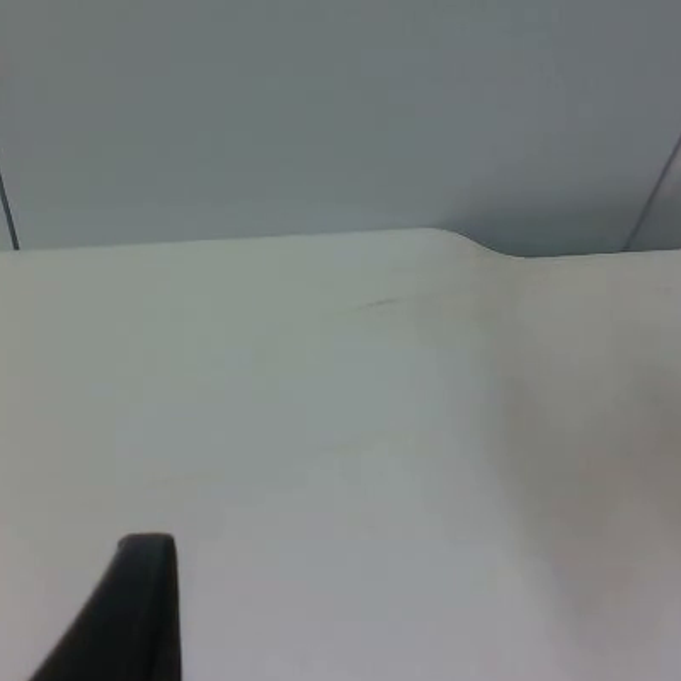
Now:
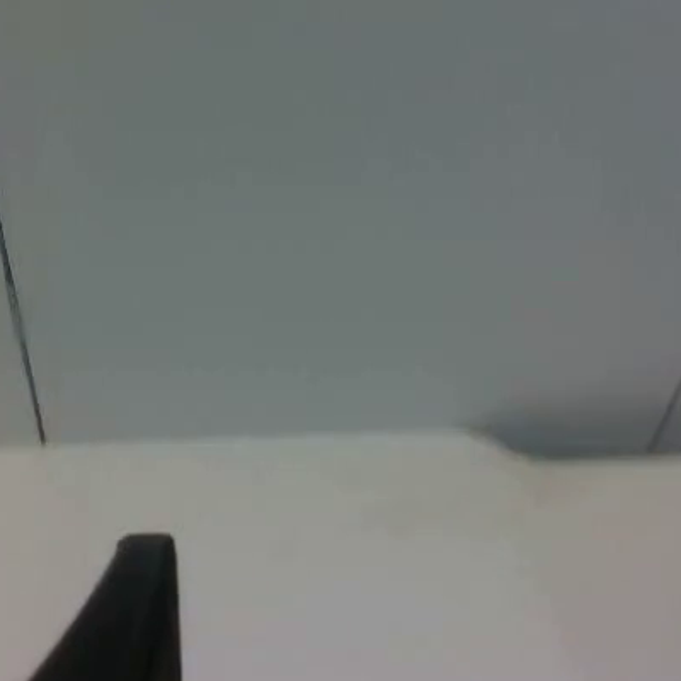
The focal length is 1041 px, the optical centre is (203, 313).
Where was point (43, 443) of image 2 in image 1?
[15, 248]
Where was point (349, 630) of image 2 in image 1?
[321, 422]
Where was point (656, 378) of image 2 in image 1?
[635, 172]
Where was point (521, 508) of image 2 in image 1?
[494, 304]
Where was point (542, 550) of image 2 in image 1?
[512, 344]
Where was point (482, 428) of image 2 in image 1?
[458, 227]
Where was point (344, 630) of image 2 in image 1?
[316, 422]
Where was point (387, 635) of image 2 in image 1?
[358, 426]
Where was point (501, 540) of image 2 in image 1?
[473, 335]
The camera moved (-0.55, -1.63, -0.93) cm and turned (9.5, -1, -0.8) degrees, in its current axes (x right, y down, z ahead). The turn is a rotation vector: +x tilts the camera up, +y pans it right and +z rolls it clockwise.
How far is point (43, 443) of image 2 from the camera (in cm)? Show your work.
Match in image 1: (15, 248)
Lens distortion: small
With the camera's turn undone = (15, 248) rotated by (-9.5, 1, 0.8) degrees = (33, 419)
Disparity in y = 419 - 443 = -24 px
Pixels from centre = 419 - 313 = 106 px
Depth = (focal length * move down - pixels from centre * move ahead) / disparity = (1041 * (-1.63) - 106 * (-0.93)) / (-24) = (-1696.83 - (-98.58)) / (-24) = -1598.25 / (-24) = 66.6 cm
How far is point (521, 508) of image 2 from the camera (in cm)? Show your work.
Match in image 1: (494, 304)
Lens distortion: small
With the camera's turn undone = (494, 304) rotated by (-9.5, 1, 0.8) degrees = (516, 483)
Disparity in y = 483 - 508 = -25 px
Pixels from centre = 483 - 313 = 170 px
Depth = (focal length * move down - pixels from centre * move ahead) / disparity = (1041 * (-1.63) - 170 * (-0.93)) / (-25) = (-1696.83 - (-158.1)) / (-25) = -1538.73 / (-25) = 61.5 cm
